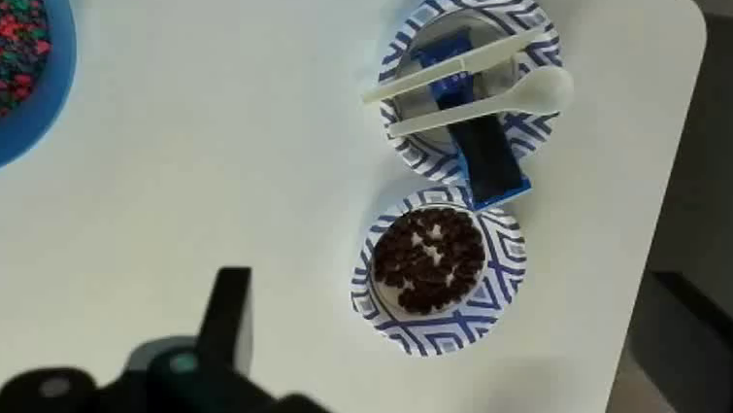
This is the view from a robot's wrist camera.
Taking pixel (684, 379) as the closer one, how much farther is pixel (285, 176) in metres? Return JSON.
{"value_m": 0.410}
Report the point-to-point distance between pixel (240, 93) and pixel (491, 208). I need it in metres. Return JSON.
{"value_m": 0.229}
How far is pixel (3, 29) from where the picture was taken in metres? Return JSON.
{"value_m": 0.448}
